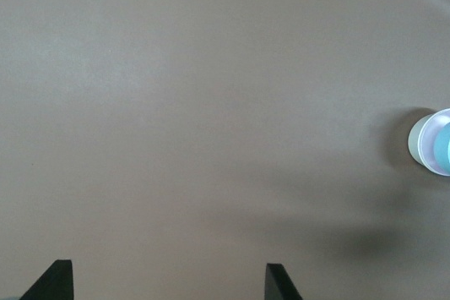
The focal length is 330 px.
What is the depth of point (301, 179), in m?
0.63
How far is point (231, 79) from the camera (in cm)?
60.4
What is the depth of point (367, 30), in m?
0.59
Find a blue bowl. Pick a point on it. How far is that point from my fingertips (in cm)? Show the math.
Where the fingertips would meet: at (169, 282), depth ≈ 16.4 cm
Blue bowl: at (445, 148), depth ≈ 55.7 cm
Ahead = object depth - fingertip depth = 55.7 - 16.4 = 39.3 cm
Right of the fingertips ≈ 44.9 cm
Down from the fingertips ≈ -7.9 cm
Straight-line distance = √(ahead² + right² + down²) = √(39.3² + 44.9² + (-7.9)²) = 60.2 cm
